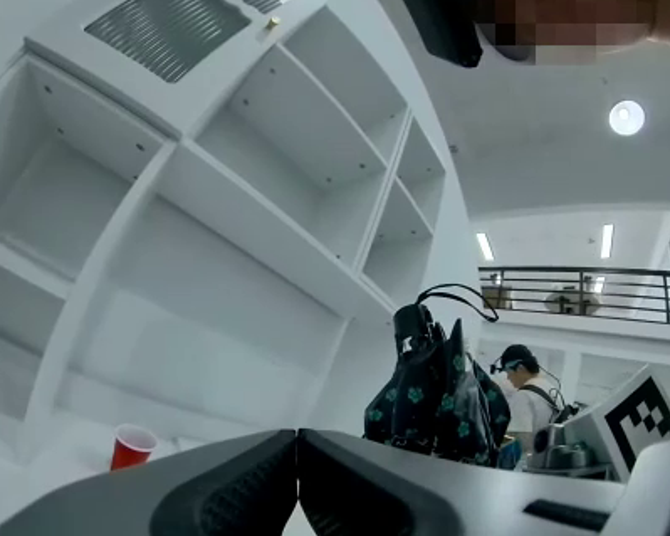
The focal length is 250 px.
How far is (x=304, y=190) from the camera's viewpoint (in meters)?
0.80

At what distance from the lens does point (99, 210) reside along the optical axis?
15.75 inches

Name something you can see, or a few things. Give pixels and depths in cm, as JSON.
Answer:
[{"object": "umbrella", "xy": [439, 395], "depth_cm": 15.4}, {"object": "red cup", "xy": [133, 449], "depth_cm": 24.7}]

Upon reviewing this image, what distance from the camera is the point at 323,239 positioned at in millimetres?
705

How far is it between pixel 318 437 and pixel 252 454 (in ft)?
0.09

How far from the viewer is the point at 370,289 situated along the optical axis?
0.61 meters

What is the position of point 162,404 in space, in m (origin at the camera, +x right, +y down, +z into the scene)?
(-0.405, 0.315, 0.455)

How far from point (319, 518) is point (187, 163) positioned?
1.534 ft

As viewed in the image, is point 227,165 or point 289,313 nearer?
point 227,165

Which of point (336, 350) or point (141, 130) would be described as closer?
point (141, 130)

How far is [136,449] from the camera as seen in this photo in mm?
250

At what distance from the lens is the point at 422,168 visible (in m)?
1.00

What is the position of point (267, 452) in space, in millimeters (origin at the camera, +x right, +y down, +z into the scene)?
(-22, 64, 71)

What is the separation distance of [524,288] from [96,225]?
579.9 cm

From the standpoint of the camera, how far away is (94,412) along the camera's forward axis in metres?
0.34

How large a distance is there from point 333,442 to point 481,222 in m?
6.67

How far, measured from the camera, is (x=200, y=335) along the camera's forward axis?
55.6 centimetres

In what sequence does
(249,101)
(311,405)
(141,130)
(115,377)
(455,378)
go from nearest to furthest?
1. (455,378)
2. (141,130)
3. (115,377)
4. (249,101)
5. (311,405)
